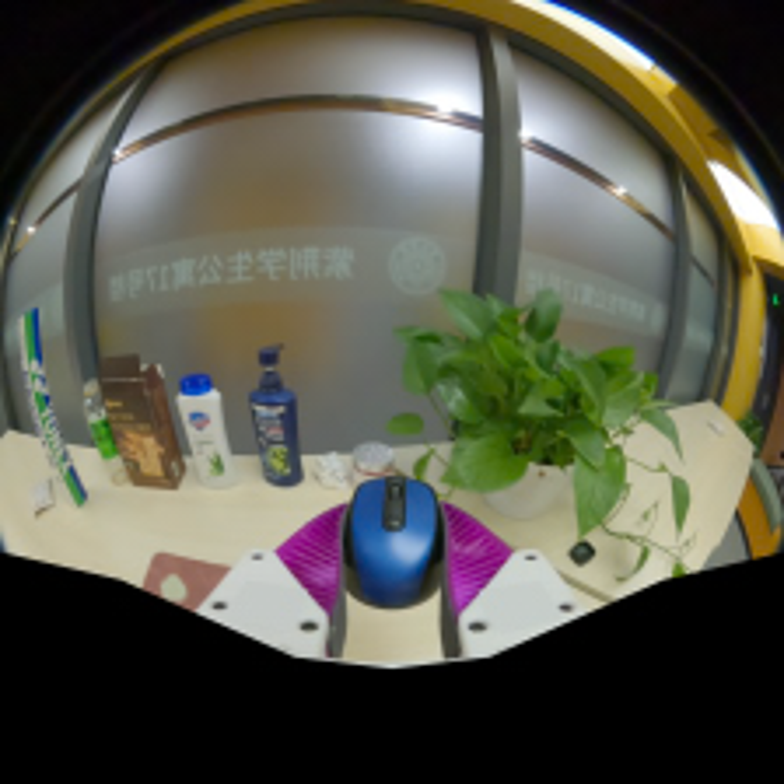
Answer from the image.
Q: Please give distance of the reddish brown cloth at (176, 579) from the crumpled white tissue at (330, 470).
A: roughly 331 mm
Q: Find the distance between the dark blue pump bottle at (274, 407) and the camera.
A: roughly 437 mm
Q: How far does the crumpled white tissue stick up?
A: roughly 34 mm
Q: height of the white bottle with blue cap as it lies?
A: roughly 198 mm
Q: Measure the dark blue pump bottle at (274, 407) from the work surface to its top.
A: roughly 206 mm
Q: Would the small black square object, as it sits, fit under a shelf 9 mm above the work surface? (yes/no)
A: no
